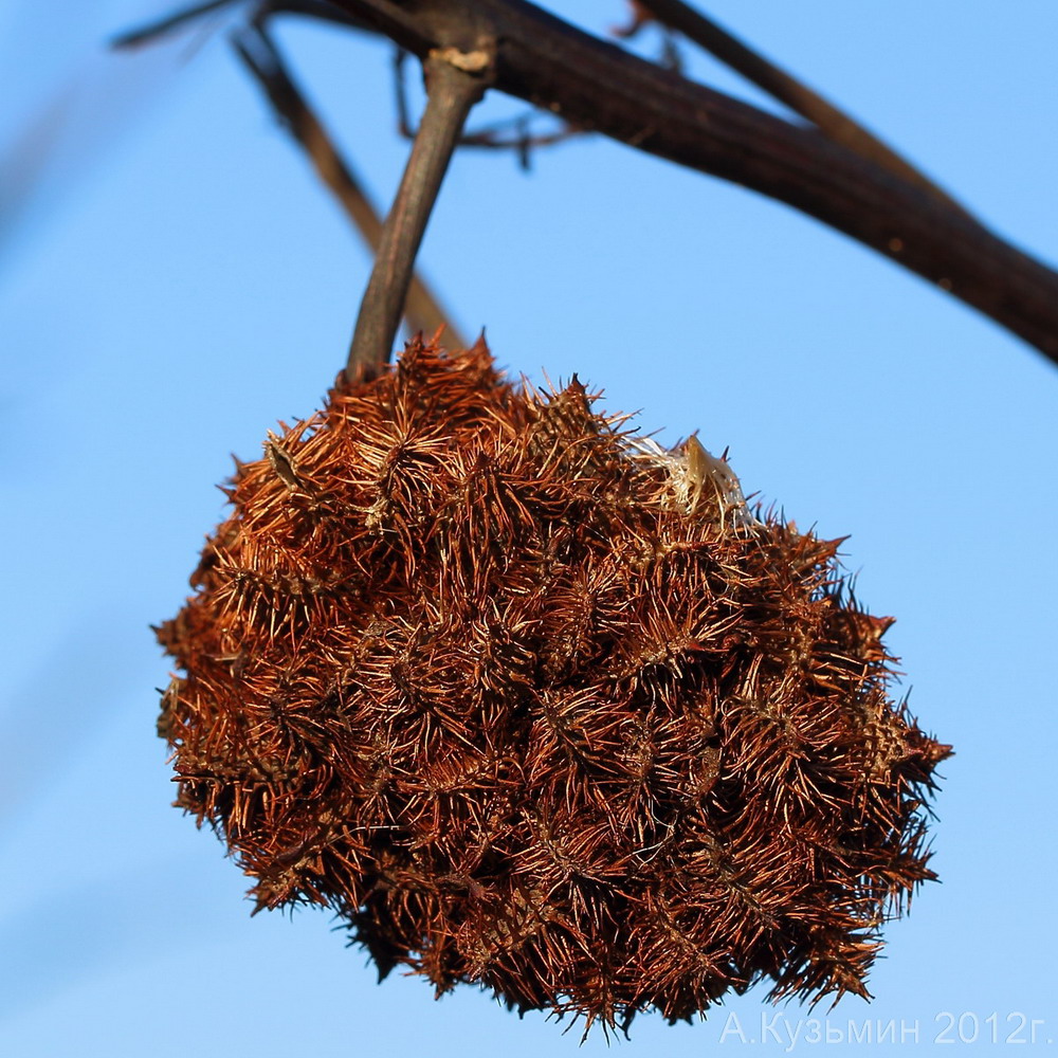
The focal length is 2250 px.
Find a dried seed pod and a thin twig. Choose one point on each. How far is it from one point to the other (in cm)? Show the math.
Dried seed pod: at (545, 708), depth ≈ 10.4 cm
Thin twig: at (415, 200), depth ≈ 11.5 cm
Gap in the image plane ≈ 2.6 cm
Depth gap = 11.5 - 10.4 = 1.1 cm
Distance = sqrt(gap in the image plane^2 + depth gap^2) = sqrt(2.6^2 + 1.1^2) = 2.8 cm
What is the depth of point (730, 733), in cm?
10.5
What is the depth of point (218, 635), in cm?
11.1
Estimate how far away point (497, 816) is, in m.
0.104
